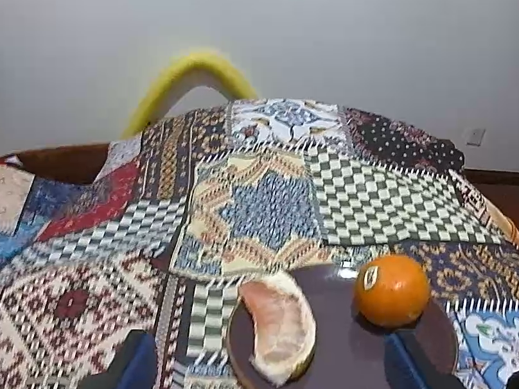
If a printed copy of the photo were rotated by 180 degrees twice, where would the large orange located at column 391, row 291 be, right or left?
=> right
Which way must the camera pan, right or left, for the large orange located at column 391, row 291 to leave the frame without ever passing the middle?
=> left
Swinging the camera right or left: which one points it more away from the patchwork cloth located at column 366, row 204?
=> left
